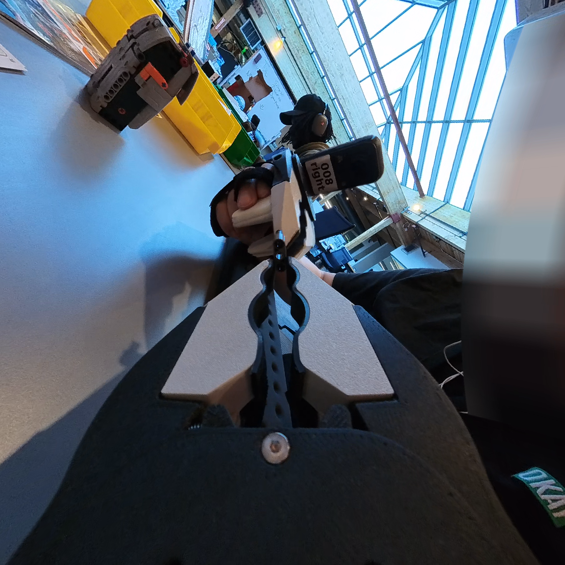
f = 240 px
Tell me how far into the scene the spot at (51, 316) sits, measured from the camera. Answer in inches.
Around 4.6 inches
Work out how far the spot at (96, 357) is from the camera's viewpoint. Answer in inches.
Around 4.9 inches
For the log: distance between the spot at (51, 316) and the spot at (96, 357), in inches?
Around 1.1 inches
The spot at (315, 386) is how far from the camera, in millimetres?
Around 68 millimetres
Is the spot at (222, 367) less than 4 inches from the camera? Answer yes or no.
Yes
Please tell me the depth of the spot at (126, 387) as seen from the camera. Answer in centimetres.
Around 6.6 centimetres
